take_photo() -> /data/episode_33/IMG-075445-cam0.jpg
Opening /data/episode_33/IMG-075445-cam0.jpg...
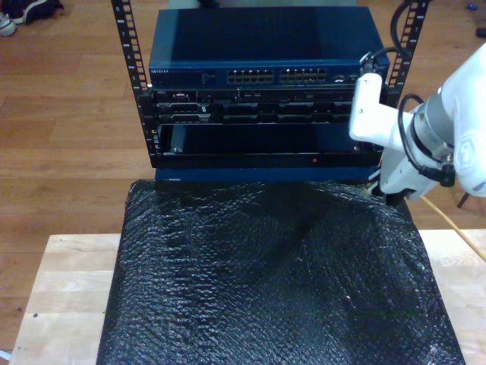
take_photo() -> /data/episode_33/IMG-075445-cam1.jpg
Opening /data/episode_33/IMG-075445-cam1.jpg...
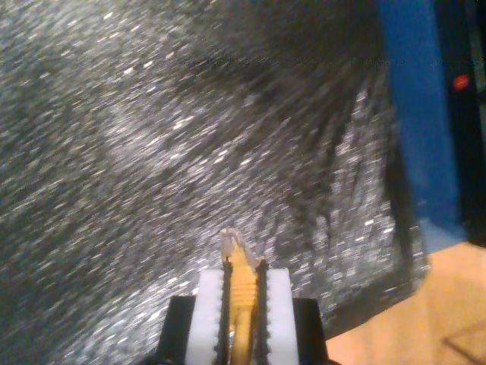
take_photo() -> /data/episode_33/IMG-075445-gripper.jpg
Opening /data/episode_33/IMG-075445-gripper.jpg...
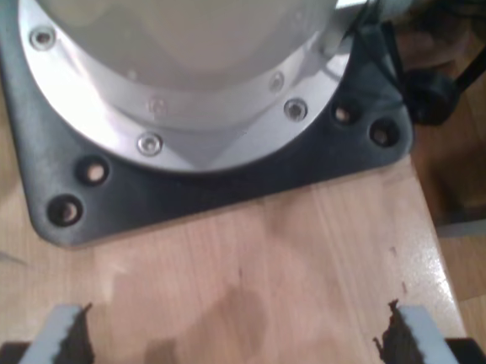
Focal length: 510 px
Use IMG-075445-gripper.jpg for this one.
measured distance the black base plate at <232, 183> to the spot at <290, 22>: 77 mm
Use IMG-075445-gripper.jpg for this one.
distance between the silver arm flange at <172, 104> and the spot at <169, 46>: 46 mm
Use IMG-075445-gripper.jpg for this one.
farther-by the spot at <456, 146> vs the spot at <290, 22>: 912 mm
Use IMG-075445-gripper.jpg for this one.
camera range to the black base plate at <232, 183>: 195 mm
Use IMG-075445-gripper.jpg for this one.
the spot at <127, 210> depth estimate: 189 mm
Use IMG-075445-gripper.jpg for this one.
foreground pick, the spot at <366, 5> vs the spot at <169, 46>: The spot at <169, 46>
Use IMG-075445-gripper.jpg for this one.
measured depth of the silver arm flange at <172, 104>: 169 mm
